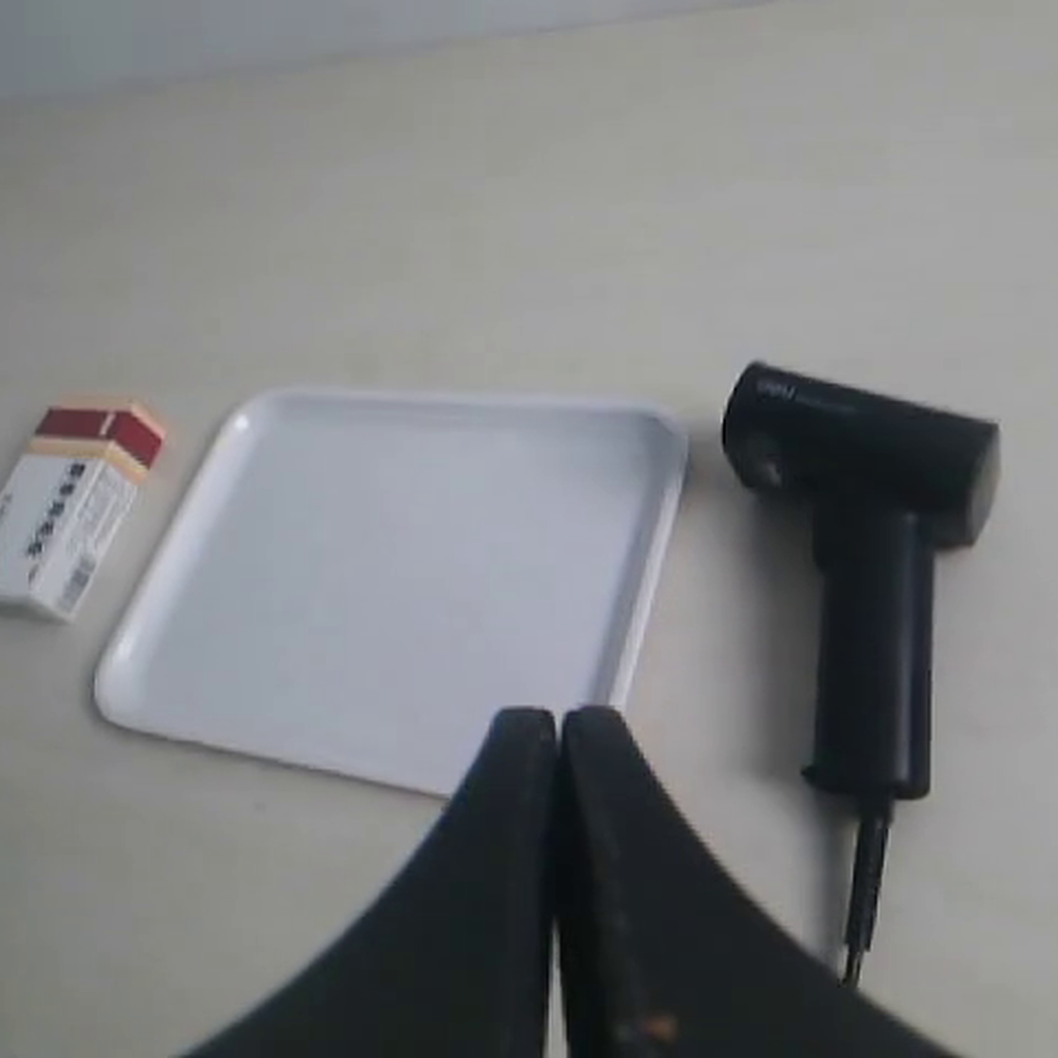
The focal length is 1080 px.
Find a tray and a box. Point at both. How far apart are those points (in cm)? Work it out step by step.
Tray: at (404, 574), depth ≈ 50.1 cm
Box: at (56, 508), depth ≈ 55.1 cm
Difference across the image ≈ 18.4 cm
Depth difference = 55.1 - 50.1 = 5.0 cm
Total distance = √(difference across the image² + depth difference²) = √(18.4² + 5.0²) = 19.1 cm
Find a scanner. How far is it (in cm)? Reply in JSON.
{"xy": [876, 574], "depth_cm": 38.2}
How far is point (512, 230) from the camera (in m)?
0.614
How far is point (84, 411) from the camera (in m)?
0.586
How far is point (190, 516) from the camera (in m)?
0.555
